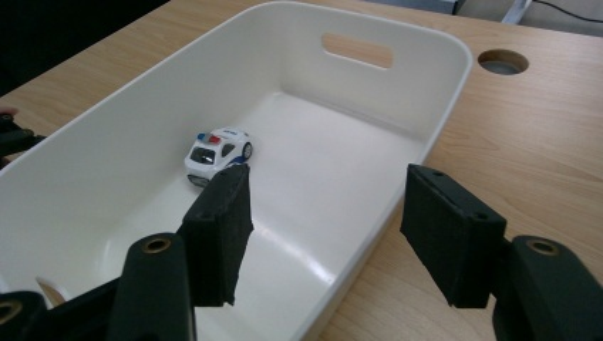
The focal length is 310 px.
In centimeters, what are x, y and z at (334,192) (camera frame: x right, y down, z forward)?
(2.8, 1.8, 25.4)

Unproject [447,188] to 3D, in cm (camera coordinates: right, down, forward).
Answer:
(3.9, 0.5, 8.3)

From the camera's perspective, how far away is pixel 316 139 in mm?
292

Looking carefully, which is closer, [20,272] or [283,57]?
[20,272]

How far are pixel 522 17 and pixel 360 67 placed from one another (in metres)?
1.693

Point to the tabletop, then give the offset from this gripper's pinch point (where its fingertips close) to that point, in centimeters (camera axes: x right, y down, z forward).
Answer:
(546,134), offset (20.5, -3.8, 15.4)

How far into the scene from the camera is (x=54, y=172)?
0.201 m

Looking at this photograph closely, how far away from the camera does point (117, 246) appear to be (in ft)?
0.804

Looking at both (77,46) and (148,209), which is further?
(77,46)

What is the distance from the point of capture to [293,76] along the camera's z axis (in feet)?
1.068

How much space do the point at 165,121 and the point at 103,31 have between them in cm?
109.8

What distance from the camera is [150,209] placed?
0.263m

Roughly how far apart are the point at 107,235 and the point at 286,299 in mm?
154

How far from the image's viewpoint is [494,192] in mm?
238

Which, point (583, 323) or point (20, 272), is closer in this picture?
point (583, 323)

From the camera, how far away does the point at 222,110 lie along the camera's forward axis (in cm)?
29.6

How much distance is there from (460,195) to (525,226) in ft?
0.614

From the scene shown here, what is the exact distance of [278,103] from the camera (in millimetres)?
331
